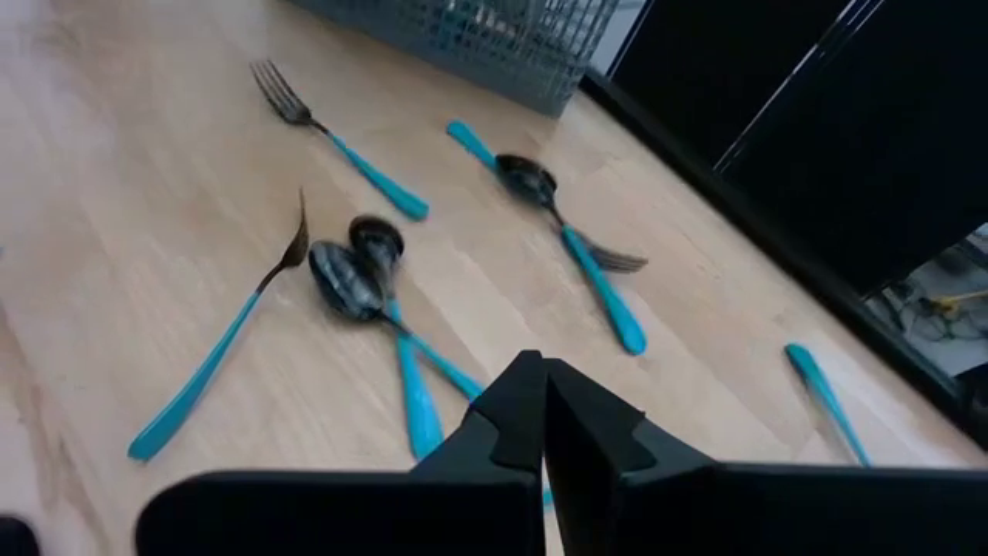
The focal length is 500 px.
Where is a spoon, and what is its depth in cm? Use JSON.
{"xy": [527, 178], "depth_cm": 39.7}
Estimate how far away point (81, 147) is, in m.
0.307
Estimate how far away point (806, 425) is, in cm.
35.0
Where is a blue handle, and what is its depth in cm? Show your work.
Position in the image: (625, 326)
Edges: (564, 225), (641, 351)
Span in pixels = √((641 - 564)² + (351 - 225)²) = 148 px
True span ≈ 11.0 cm
Distance from the camera = focal length · true span / span in pixels = 500 · 11.0 / 148 = 37.2 cm
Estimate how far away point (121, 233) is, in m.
0.282
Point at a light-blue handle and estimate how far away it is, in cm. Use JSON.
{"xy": [159, 431], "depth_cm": 22.9}
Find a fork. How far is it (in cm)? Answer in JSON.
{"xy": [286, 102], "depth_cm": 38.2}
